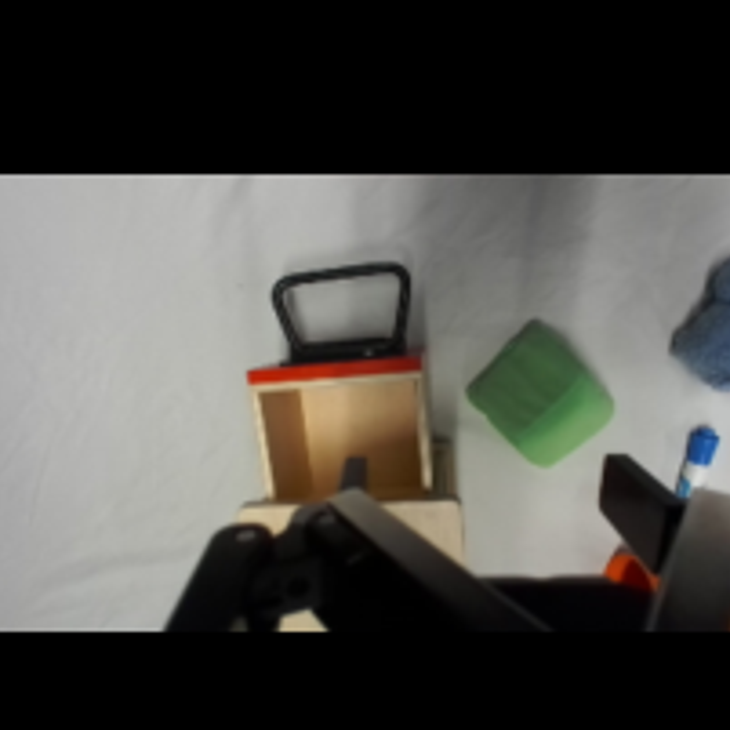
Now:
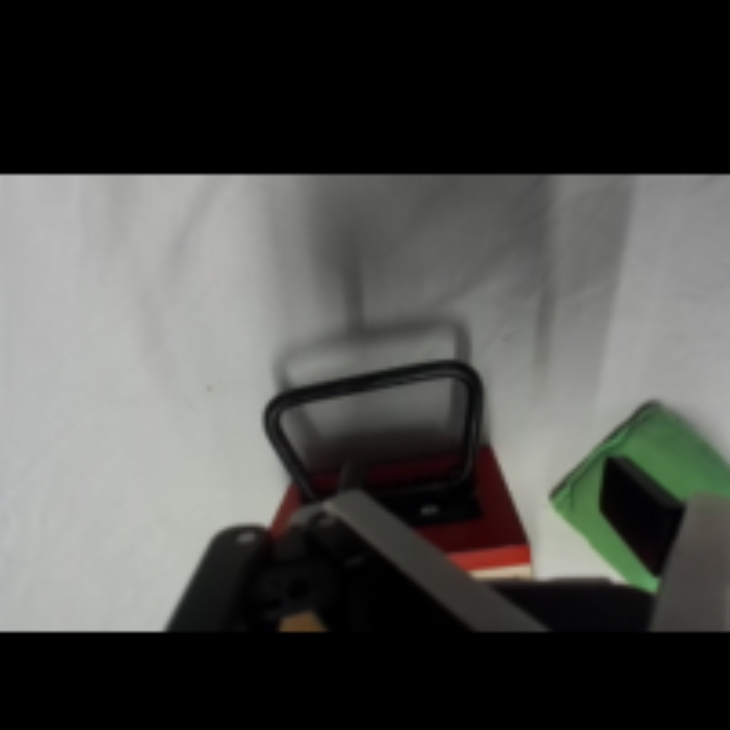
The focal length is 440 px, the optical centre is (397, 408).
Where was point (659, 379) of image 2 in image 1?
[538, 303]
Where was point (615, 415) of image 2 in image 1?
[510, 328]
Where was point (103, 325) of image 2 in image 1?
[182, 233]
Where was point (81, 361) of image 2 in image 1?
[163, 257]
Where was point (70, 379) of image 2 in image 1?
[154, 269]
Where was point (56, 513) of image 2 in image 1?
[120, 372]
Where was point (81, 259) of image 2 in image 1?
[178, 190]
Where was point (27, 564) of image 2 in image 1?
[90, 413]
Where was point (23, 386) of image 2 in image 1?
[123, 271]
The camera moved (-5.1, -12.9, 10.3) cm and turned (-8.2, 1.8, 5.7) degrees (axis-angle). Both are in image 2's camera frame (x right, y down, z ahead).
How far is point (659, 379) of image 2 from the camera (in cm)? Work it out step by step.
In image 1: (538, 303)
Lens distortion: small
Without the rotation = (538, 303) rotated by (8.2, -1.8, -5.7) degrees = (515, 221)
Shift in y = 221 - 379 = -158 px
Pixels from centre = 221 - 408 = -187 px
Depth = (focal length × move down - pixels from centre × move ahead) / shift = (440 × (-12.9) - (-187) × 10.3) / (-158) = (-5676 - (-1926.1)) / (-158) = -3749.9 / (-158) = 23.7 cm
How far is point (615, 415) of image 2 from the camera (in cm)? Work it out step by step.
In image 1: (510, 328)
Lens distortion: small
Without the rotation = (510, 328) rotated by (8.2, -1.8, -5.7) degrees = (488, 251)
Shift in y = 251 - 415 = -164 px
Pixels from centre = 251 - 408 = -157 px
Depth = (focal length × move down - pixels from centre × move ahead) / shift = (440 × (-12.9) - (-157) × 10.3) / (-164) = (-5676 - (-1617.1)) / (-164) = -4058.9 / (-164) = 24.7 cm
